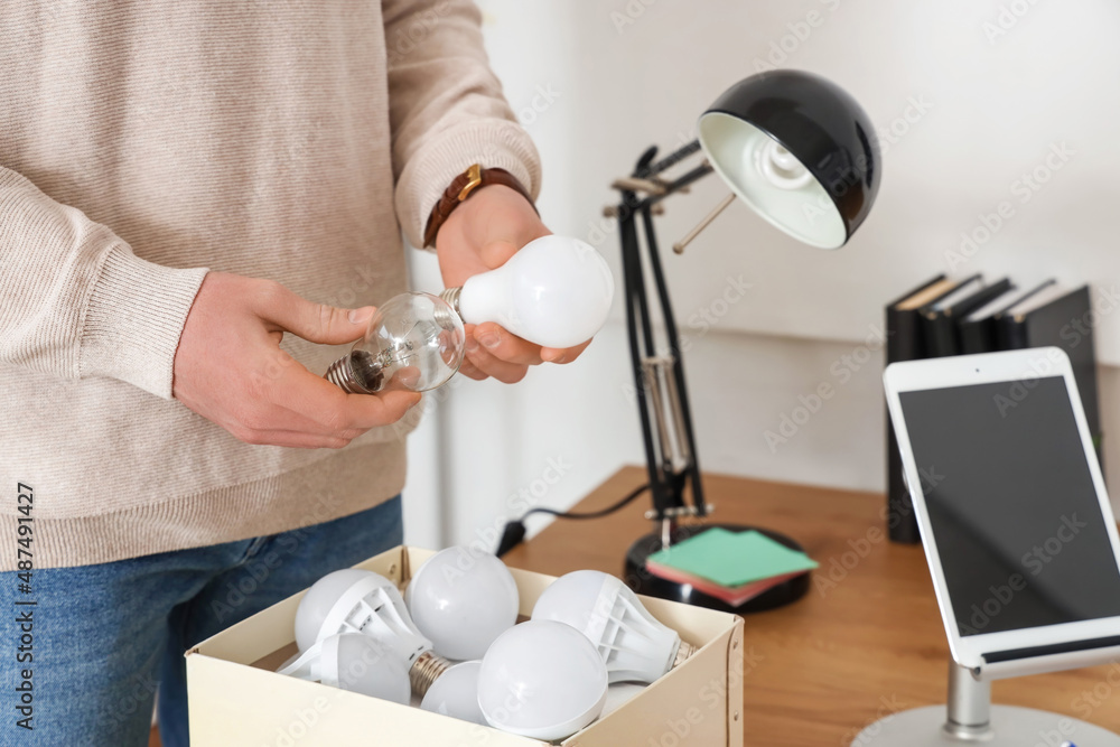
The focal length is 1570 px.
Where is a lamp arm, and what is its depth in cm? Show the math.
Position in the image: (678, 366)
Endpoints: (646, 205), (702, 514)
Size in pixels = √((702 − 646)² + (514 − 205)²) = 314 px
True size ≈ 27.0 cm
Depth = focal length × true size ÷ size in pixels = 1570 × 27.0 ÷ 314 = 135.0 cm
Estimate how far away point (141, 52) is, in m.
0.971
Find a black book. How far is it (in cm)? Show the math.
Position in the image: (906, 351)
Endpoints: (895, 541), (915, 288)
Size in pixels = √((915 − 895)² + (541 − 288)²) = 254 px
True size ≈ 22.2 cm
Depth = focal length × true size ÷ size in pixels = 1570 × 22.2 ÷ 254 = 137.2 cm
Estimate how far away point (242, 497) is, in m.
1.023
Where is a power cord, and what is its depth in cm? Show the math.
Position in the image: (519, 524)
Endpoints: (497, 543), (649, 487)
Size in pixels = √((649 − 497)² + (543 − 487)²) = 162 px
True size ≈ 14.4 cm
Depth = focal length × true size ÷ size in pixels = 1570 × 14.4 ÷ 162 = 139.6 cm
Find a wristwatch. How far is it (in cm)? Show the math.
Position in the image: (465, 192)
Endpoints: (423, 230), (509, 173)
Size in pixels = √((509 − 423)² + (230 − 173)²) = 103 px
True size ≈ 6.8 cm
Depth = focal length × true size ÷ size in pixels = 1570 × 6.8 ÷ 103 = 103.7 cm
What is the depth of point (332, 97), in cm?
103.9
